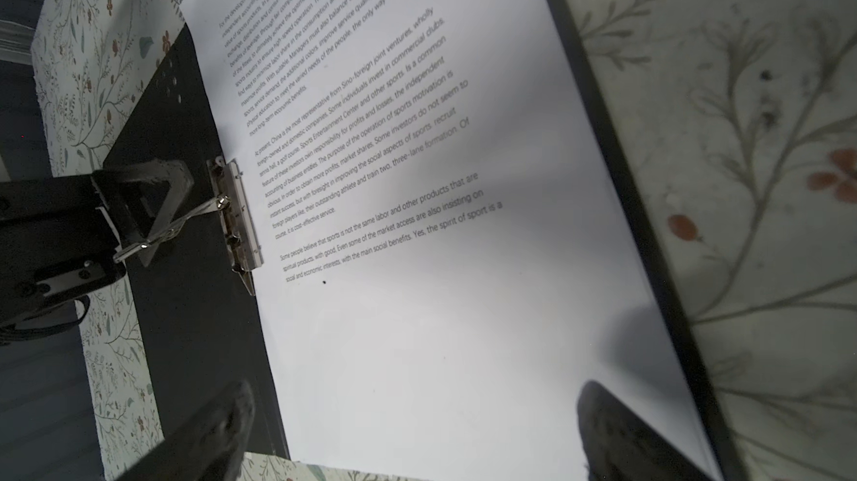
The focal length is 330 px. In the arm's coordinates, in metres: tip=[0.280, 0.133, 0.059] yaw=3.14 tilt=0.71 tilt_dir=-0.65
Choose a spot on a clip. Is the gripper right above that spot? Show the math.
Clip: pixel (235, 217)
Spot straight below the gripper: (481, 336)
Offset right in the picture: about -0.179 m
Offset up in the picture: about 0.040 m
Picture right, in the arm's axes = (cos(yaw), sin(yaw)) = (cos(3.14), sin(3.14)) = (-1.000, 0.002)
Picture up, in the arm's axes = (-sin(yaw), cos(yaw)) = (-0.002, -1.000)
Move = offset right * picture right + offset up * picture up = -0.179 * (-1.000, 0.002) + 0.040 * (-0.002, -1.000) = (0.179, -0.040) m
Goal = tip + move = (0.280, 0.133) + (0.179, -0.040) = (0.459, 0.093) m
Distance to move = sqrt(0.179^2 + (-0.040)^2) = 0.183 m
Lined up (within 0.02 m)? 0.183 >= 0.02, so no
